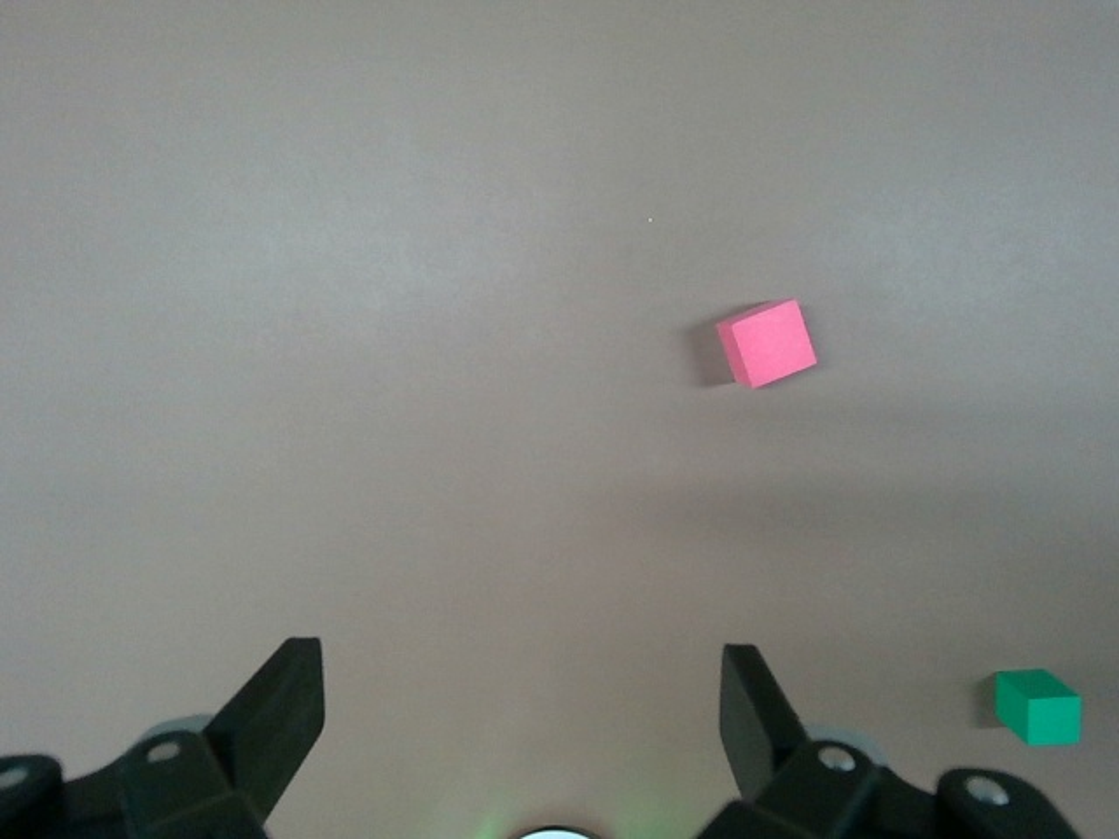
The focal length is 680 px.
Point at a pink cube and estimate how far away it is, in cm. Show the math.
Pixel: (766, 341)
Edge pixels: (755, 307), (778, 379)
Size in pixels = √((778 − 755)² + (379 − 307)²) = 76 px
Actual size ≈ 6.4 cm
Distance = focal length × actual size ÷ size in pixels = 680 × 6.4 ÷ 76 = 57.3 cm
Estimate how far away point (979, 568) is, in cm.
66.9
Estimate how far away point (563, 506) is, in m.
0.664
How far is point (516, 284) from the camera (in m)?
0.630
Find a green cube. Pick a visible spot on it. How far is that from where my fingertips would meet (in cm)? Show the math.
Where the fingertips would meet: pixel (522, 683), depth ≈ 16.4 cm
Green cube: pixel (1035, 703), depth ≈ 63.8 cm
Ahead = object depth − fingertip depth = 63.8 − 16.4 = 47.4 cm
Right of the fingertips ≈ 45.8 cm
Down from the fingertips ≈ 20.1 cm
Total distance = √(ahead² + right² + down²) = √(47.4² + 45.8² + 20.1²) = 68.9 cm
